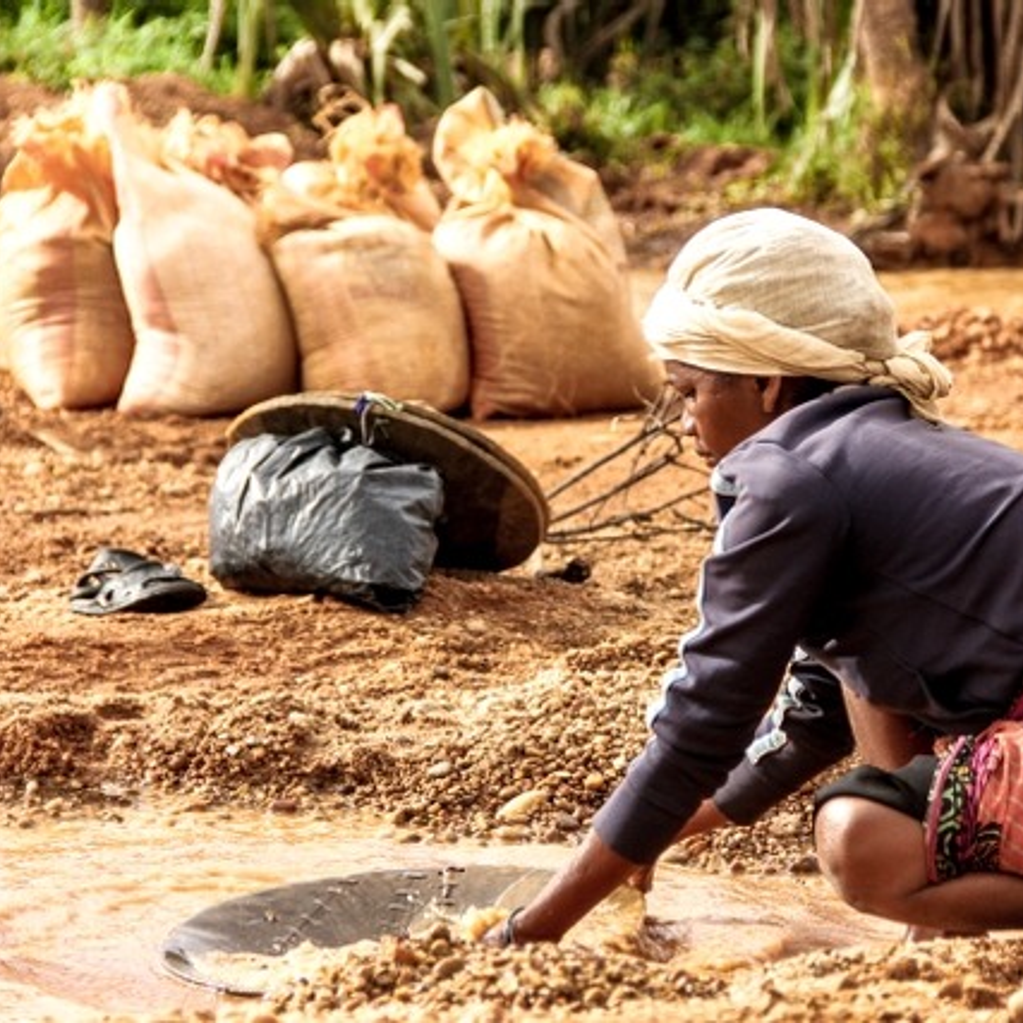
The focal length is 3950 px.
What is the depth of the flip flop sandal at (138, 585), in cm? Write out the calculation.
Endpoints: (70, 594), (206, 589)
Real size ~ 26.2 cm
Apparent size = sqrt((206 - 70)**2 + (594 - 589)**2) = 136 px
Distance from the camera = focal length * real size / apparent size = 3950 * 26.2 / 136 = 761.0 cm
